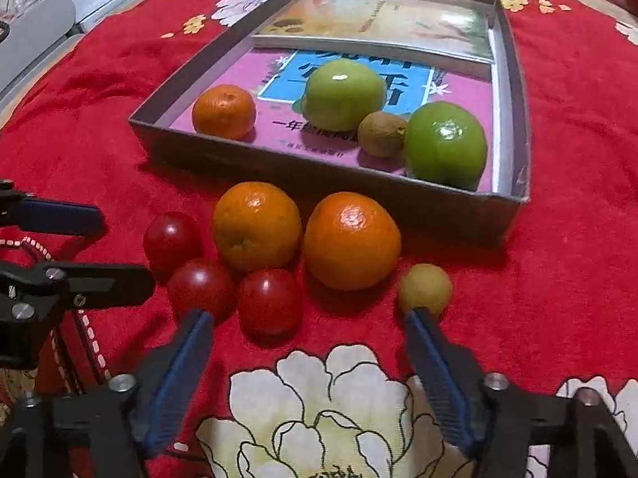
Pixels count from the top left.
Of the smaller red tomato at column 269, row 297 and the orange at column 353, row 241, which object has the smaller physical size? The smaller red tomato.
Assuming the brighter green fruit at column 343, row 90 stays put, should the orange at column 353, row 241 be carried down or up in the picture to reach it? Up.
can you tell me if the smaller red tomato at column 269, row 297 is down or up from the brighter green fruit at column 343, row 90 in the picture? Down.
